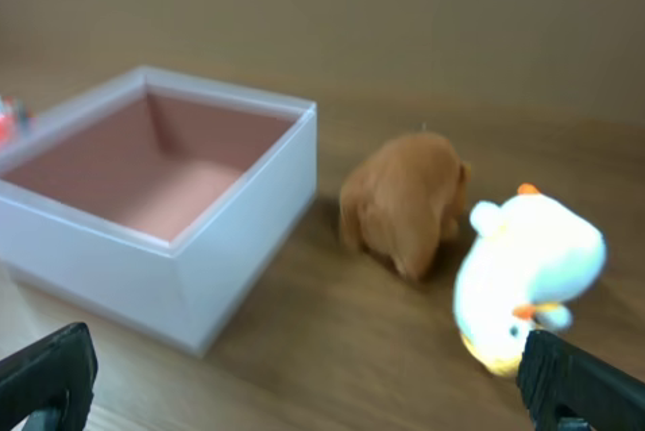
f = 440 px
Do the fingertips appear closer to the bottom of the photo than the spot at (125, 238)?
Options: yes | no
yes
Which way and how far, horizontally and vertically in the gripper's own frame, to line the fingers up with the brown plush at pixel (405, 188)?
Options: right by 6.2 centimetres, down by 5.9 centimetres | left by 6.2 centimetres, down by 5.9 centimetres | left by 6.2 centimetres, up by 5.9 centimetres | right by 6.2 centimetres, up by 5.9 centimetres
right by 6.2 centimetres, down by 5.9 centimetres
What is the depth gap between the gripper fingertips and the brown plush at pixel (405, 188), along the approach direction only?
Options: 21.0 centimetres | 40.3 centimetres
21.0 centimetres
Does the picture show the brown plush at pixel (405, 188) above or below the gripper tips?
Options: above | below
above
